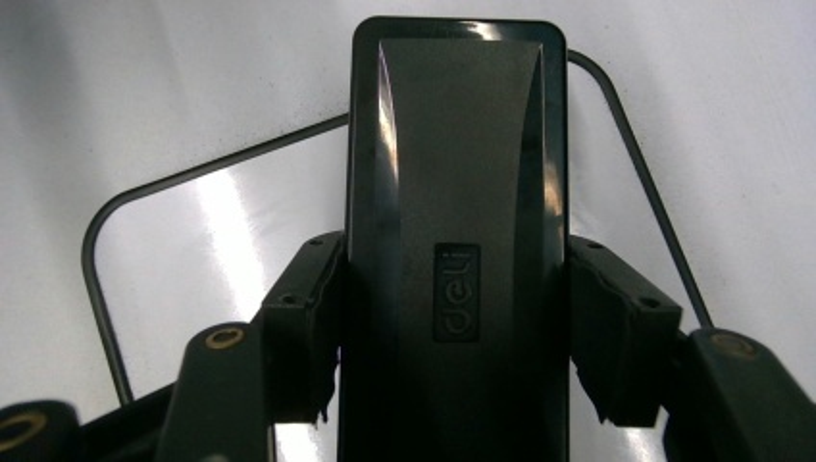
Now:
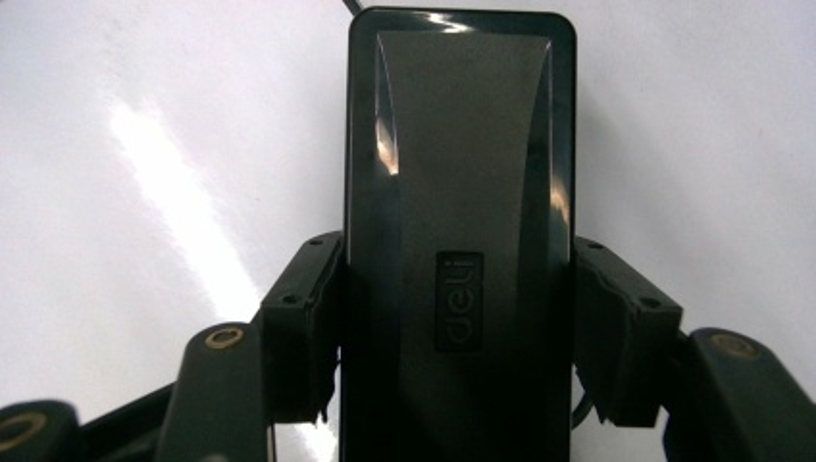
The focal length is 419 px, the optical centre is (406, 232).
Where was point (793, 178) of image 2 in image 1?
out of view
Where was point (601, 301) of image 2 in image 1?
on the gripper
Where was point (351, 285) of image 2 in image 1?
on the gripper
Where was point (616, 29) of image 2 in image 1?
out of view
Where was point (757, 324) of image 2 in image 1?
out of view
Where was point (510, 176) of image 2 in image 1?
moved
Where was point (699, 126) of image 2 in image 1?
out of view
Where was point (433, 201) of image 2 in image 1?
moved
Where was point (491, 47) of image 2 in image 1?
moved
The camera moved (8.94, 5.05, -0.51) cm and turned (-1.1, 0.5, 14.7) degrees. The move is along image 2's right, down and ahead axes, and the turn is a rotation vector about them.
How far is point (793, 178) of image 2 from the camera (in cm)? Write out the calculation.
Same point in image 1: out of view, so can't triangulate
Depth ≈ 12.4 cm
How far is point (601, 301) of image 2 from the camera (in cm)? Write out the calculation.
Same point in image 1: it moves with the camera, so can't triangulate
Depth ≈ 6.9 cm
